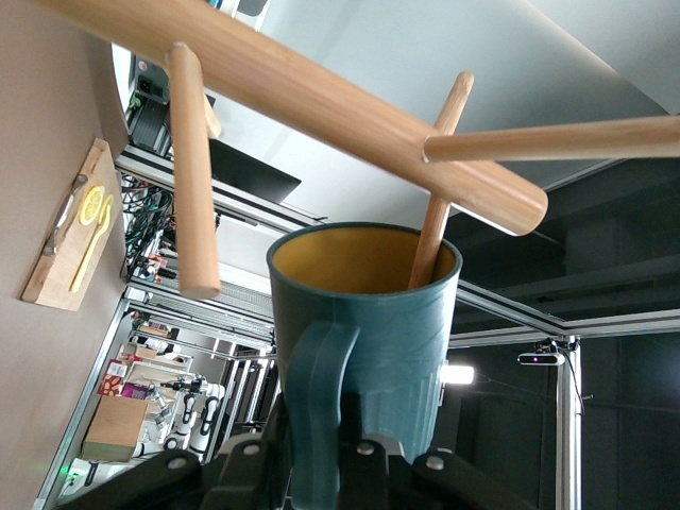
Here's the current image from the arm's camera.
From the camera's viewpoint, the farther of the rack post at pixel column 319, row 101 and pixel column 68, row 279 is pixel column 68, row 279.
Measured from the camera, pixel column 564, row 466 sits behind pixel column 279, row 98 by 80.6 cm.
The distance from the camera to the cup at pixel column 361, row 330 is 12.9 cm.
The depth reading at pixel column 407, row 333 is 13.3 cm.
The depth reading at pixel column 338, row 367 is 12.0 cm.
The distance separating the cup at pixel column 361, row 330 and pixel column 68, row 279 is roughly 67.2 cm.
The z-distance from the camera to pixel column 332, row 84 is 14.4 cm.
